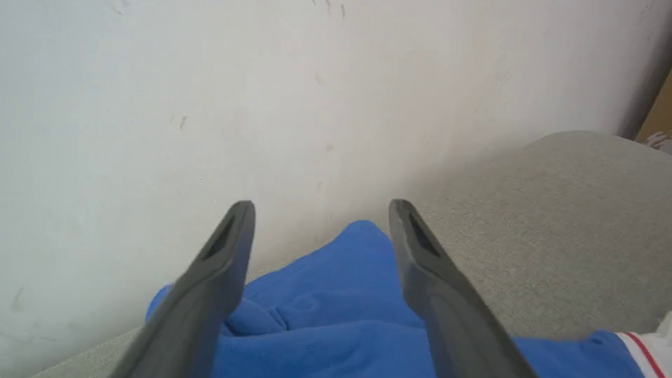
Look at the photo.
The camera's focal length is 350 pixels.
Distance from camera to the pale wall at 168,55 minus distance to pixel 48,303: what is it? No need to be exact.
-8cm
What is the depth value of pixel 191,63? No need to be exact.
29cm
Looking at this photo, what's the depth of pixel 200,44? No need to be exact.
29cm
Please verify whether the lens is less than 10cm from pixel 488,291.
No
